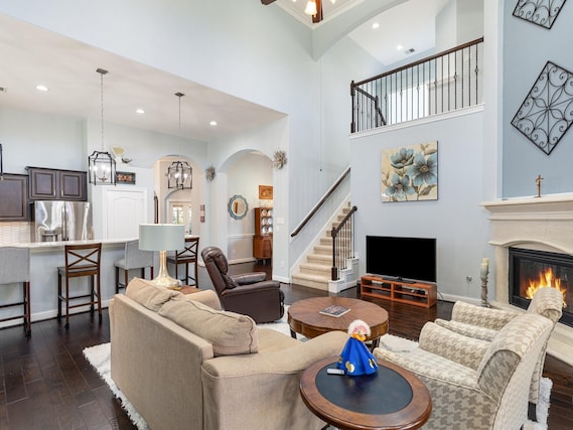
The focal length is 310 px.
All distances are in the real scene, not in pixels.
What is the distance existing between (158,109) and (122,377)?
512cm

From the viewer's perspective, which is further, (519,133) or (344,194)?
(344,194)

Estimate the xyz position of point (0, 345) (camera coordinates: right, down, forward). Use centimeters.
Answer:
(-323, 148, 350)

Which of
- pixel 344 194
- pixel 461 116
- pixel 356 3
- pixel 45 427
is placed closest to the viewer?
pixel 45 427

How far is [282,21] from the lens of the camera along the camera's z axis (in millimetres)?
6530

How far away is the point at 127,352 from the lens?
2.31 meters

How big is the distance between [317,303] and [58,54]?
4547 millimetres

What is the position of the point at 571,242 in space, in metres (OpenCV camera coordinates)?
(2.96, 0.28, 3.27)

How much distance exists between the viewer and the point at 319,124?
24.8 ft

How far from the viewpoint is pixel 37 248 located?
4.21m

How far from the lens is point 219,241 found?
27.5ft

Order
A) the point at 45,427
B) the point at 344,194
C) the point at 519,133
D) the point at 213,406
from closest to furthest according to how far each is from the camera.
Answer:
the point at 213,406
the point at 45,427
the point at 519,133
the point at 344,194

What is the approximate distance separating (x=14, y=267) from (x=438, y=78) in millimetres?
8351

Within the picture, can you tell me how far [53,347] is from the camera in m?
3.46

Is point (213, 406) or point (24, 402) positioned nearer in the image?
point (213, 406)

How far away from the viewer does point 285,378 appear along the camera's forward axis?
1591 millimetres

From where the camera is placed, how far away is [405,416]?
1223 mm

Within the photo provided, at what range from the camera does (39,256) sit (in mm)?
4308

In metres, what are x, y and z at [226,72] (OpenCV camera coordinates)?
(-1.05, -2.49, 5.42)

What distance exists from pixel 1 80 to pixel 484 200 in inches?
297

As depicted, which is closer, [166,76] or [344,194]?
[166,76]

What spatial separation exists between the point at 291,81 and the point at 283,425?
6502mm

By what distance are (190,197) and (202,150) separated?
8.32 feet
